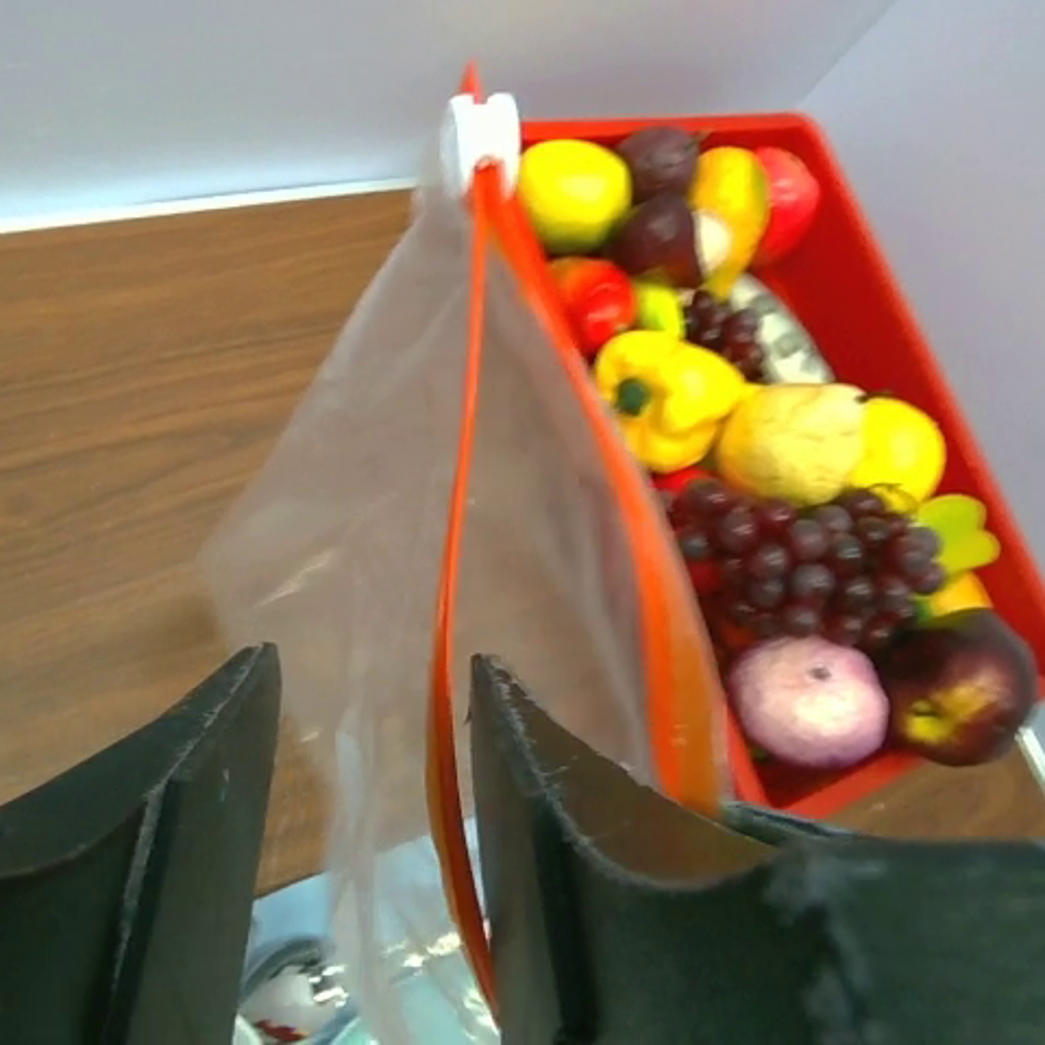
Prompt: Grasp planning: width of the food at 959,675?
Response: 73 mm

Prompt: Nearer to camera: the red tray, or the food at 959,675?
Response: the food

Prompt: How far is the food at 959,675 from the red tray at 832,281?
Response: 321 mm

